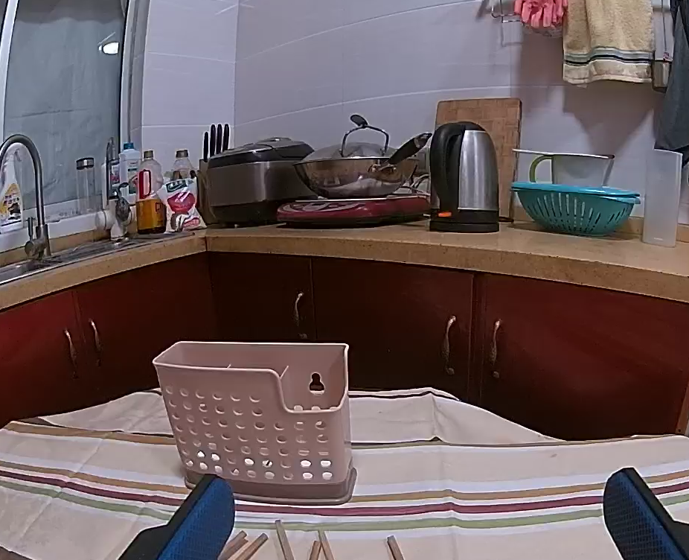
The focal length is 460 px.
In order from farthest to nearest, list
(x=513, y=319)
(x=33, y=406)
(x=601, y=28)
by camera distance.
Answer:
(x=601, y=28)
(x=33, y=406)
(x=513, y=319)

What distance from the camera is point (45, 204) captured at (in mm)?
1368

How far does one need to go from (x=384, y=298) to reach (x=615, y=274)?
1.342ft

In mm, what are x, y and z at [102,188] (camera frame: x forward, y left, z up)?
(1394, 837, 337)

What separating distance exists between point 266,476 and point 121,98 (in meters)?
1.654

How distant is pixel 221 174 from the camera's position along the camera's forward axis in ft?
4.040

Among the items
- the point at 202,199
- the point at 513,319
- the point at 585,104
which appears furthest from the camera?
the point at 202,199

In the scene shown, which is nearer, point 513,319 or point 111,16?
point 513,319

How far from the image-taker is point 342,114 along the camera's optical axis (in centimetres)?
150.0

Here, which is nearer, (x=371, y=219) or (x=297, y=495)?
(x=297, y=495)

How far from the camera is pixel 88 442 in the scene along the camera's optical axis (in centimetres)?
51.9

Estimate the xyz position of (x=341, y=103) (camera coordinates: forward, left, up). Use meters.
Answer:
(1.495, 0.025, 0.607)

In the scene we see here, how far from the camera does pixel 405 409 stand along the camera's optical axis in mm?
595

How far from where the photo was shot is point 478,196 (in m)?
0.872

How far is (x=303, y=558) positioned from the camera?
0.331 meters

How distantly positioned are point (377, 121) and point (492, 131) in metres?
0.407

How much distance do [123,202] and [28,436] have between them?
0.966 metres

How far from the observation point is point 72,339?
84.5cm

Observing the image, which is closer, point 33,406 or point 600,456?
point 600,456

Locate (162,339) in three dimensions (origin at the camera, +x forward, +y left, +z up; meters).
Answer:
(1.044, 0.446, -0.128)

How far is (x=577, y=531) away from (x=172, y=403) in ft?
1.306

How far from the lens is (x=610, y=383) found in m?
0.606

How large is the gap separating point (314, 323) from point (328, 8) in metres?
1.199
